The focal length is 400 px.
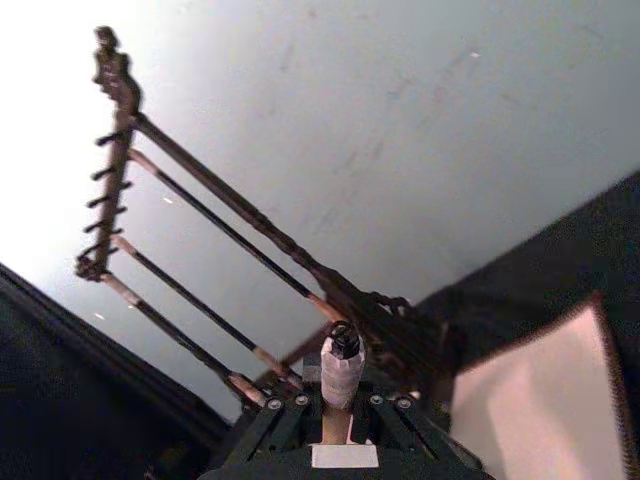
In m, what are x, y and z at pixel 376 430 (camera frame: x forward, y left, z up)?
(0.136, -0.020, -0.066)

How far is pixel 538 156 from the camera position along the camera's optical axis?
0.33 m

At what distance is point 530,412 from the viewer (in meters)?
0.23

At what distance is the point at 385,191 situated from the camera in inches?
16.50

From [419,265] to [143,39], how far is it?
401mm

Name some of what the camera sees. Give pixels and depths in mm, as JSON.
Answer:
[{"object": "white end cap", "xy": [341, 371], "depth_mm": 130}]

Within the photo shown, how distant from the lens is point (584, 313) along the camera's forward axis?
0.23 metres

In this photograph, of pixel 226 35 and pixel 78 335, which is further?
pixel 78 335

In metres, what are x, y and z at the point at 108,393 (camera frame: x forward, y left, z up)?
(1.029, 0.551, -0.404)

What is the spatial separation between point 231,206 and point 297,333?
16.01 inches

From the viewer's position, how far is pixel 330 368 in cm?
13.1

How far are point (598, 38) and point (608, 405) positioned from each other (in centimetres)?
24.0

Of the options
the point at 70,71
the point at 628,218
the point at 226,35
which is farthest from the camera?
the point at 70,71

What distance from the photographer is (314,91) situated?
38.3cm

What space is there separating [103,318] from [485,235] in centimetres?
98.3

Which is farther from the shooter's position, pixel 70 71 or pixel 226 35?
pixel 70 71

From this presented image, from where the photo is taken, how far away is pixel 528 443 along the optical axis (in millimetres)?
214

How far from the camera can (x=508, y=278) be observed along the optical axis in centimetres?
34.7
